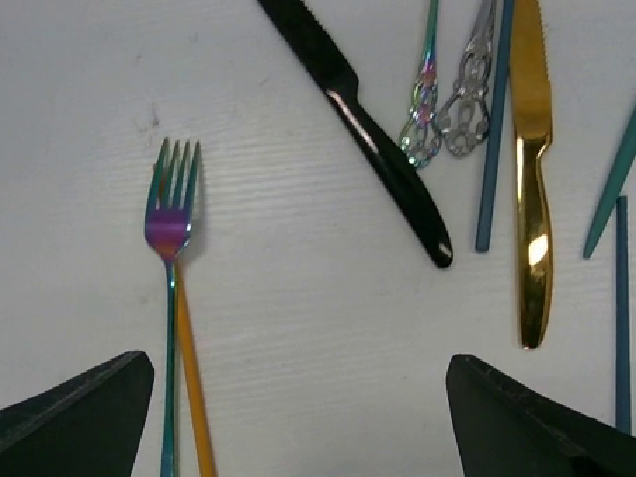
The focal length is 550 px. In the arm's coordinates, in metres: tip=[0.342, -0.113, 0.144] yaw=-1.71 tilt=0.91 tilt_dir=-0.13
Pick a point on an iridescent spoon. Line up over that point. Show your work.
Iridescent spoon: pixel (419, 138)
Spot straight below the gripper: (312, 341)
Error right in the image: about 0.053 m
Error up in the image: about 0.101 m
Image right, in the arm's axes = (cos(yaw), sin(yaw)) = (cos(-1.71), sin(-1.71)) = (-0.139, -0.990)
Image up, in the arm's axes = (-sin(yaw), cos(yaw)) = (0.990, -0.139)
Move = error right * image right + error up * image up = 0.053 * (-0.139, -0.990) + 0.101 * (0.990, -0.139) = (0.093, -0.067) m
Goal = tip + move = (0.342, -0.113) + (0.093, -0.067) = (0.435, -0.180) m
Distance to move = sqrt(0.093^2 + (-0.067)^2) = 0.115 m
Lined up before moving (within 0.02 m)? 0.115 >= 0.02, so no
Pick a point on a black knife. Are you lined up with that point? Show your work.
Black knife: pixel (298, 25)
Spot straight below the gripper: (312, 341)
Error right in the image: about -0.008 m
Error up in the image: about 0.156 m
Image right, in the arm's axes = (cos(yaw), sin(yaw)) = (cos(-1.71), sin(-1.71)) = (-0.139, -0.990)
Image up, in the arm's axes = (-sin(yaw), cos(yaw)) = (0.990, -0.139)
Move = error right * image right + error up * image up = -0.008 * (-0.139, -0.990) + 0.156 * (0.990, -0.139) = (0.156, -0.014) m
Goal = tip + move = (0.342, -0.113) + (0.156, -0.014) = (0.498, -0.127) m
Distance to move = sqrt(0.156^2 + (-0.014)^2) = 0.157 m
Lined up (within 0.02 m)? 0.157 >= 0.02, so no
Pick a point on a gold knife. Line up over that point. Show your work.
Gold knife: pixel (531, 90)
Spot straight below the gripper: (312, 341)
Error right in the image: about 0.107 m
Error up in the image: about 0.124 m
Image right, in the arm's axes = (cos(yaw), sin(yaw)) = (cos(-1.71), sin(-1.71)) = (-0.139, -0.990)
Image up, in the arm's axes = (-sin(yaw), cos(yaw)) = (0.990, -0.139)
Move = error right * image right + error up * image up = 0.107 * (-0.139, -0.990) + 0.124 * (0.990, -0.139) = (0.108, -0.123) m
Goal = tip + move = (0.342, -0.113) + (0.108, -0.123) = (0.450, -0.236) m
Distance to move = sqrt(0.108^2 + (-0.123)^2) = 0.164 m
Lined up before moving (within 0.02 m)? 0.164 >= 0.02, so no
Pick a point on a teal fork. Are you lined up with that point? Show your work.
Teal fork: pixel (170, 202)
Spot straight below the gripper: (312, 341)
Error right in the image: about -0.069 m
Error up in the image: about 0.068 m
Image right, in the arm's axes = (cos(yaw), sin(yaw)) = (cos(-1.71), sin(-1.71)) = (-0.139, -0.990)
Image up, in the arm's axes = (-sin(yaw), cos(yaw)) = (0.990, -0.139)
Move = error right * image right + error up * image up = -0.069 * (-0.139, -0.990) + 0.068 * (0.990, -0.139) = (0.077, 0.059) m
Goal = tip + move = (0.342, -0.113) + (0.077, 0.059) = (0.419, -0.054) m
Distance to move = sqrt(0.077^2 + 0.059^2) = 0.097 m
Lined up (within 0.02 m)? 0.097 >= 0.02, so no
